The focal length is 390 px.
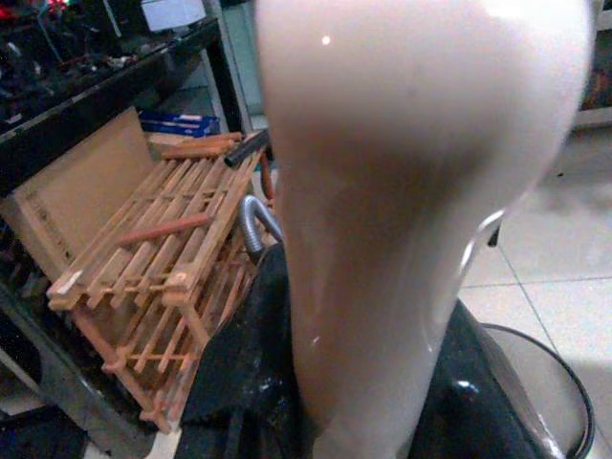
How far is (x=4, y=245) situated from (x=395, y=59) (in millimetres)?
703

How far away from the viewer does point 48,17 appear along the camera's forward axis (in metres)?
0.86

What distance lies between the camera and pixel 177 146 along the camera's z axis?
0.98 metres

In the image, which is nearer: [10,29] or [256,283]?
[256,283]

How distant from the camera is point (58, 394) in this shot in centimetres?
69.8

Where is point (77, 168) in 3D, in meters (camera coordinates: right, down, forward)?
(-0.446, -0.119, 0.740)

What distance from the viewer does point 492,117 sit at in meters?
0.05

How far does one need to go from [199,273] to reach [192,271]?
0.051ft

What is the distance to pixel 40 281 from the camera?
62.0 centimetres

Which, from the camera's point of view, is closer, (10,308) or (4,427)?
(10,308)

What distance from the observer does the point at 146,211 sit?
777 mm

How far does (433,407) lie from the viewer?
0.06 metres

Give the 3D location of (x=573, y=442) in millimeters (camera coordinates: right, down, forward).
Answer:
(356, 286, 521)

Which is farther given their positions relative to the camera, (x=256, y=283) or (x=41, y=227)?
(x=41, y=227)

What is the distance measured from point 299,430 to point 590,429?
2.031ft

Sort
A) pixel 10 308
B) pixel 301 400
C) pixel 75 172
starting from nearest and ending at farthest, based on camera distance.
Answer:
pixel 301 400, pixel 10 308, pixel 75 172

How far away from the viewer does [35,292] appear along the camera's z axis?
0.61 meters

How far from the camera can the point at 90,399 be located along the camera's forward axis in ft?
2.32

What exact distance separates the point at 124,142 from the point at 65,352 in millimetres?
487

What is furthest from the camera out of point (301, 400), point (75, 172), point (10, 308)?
point (75, 172)

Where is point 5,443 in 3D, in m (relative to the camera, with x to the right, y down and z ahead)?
(-0.654, 0.456, 0.829)

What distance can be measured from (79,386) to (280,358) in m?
0.79

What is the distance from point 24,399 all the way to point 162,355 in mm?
432
